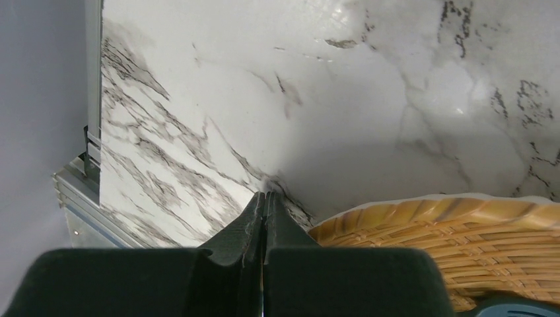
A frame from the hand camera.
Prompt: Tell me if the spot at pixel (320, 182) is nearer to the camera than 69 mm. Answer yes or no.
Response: No

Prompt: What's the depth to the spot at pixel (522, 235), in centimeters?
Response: 8.5 cm

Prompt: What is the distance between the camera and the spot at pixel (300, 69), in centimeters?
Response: 10.0 cm

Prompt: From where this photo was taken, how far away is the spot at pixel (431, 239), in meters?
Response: 0.103 m

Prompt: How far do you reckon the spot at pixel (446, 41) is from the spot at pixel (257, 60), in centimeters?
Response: 6.1 cm

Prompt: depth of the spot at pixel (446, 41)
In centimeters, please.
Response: 7.6 cm

